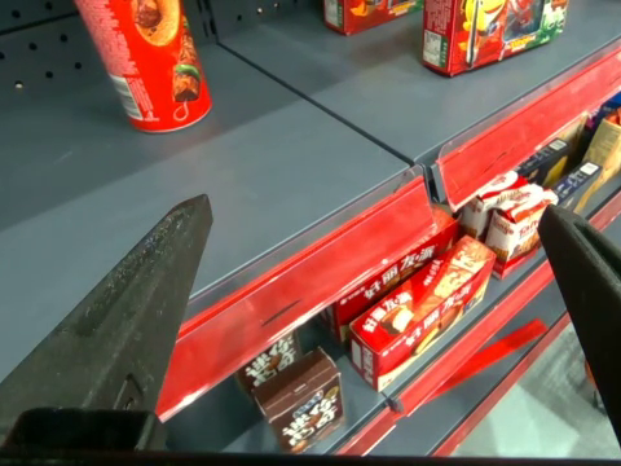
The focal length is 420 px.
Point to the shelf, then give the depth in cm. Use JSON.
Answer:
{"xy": [315, 154], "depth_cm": 30.7}

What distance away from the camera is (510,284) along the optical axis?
0.686 meters

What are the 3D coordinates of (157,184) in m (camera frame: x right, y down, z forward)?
(-0.104, -0.033, 0.299)

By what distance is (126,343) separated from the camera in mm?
79

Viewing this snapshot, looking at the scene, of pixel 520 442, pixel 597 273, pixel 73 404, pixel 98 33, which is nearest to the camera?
pixel 73 404

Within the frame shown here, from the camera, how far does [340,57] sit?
407 millimetres

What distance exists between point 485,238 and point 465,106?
40.9 centimetres

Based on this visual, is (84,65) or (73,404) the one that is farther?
(84,65)

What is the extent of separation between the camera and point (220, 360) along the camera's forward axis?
237 millimetres

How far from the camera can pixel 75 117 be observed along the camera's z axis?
0.371 m

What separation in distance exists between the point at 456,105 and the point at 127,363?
1.054 ft

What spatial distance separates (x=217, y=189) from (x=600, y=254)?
234 millimetres

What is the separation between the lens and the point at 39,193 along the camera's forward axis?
0.306 metres

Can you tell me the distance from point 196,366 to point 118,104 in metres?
0.255

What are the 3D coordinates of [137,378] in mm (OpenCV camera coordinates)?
(-33, 28, 85)

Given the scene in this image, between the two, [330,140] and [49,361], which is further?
[330,140]

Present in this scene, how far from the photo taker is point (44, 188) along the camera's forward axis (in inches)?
12.16

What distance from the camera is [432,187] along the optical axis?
297 millimetres
